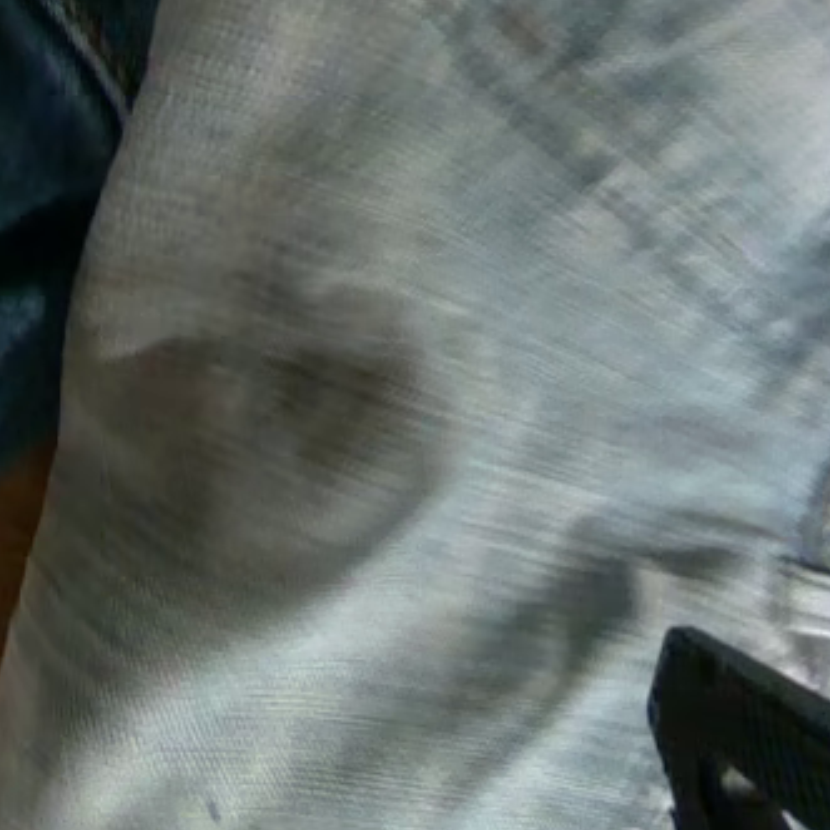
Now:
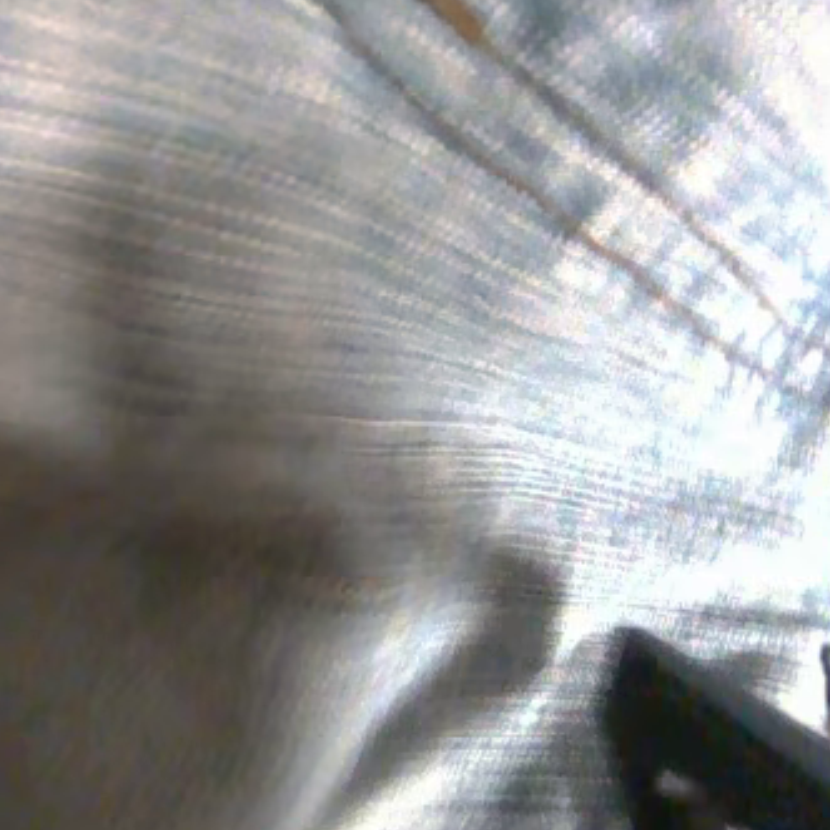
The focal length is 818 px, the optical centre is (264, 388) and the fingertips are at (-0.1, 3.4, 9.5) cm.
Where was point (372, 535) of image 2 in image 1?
[437, 380]
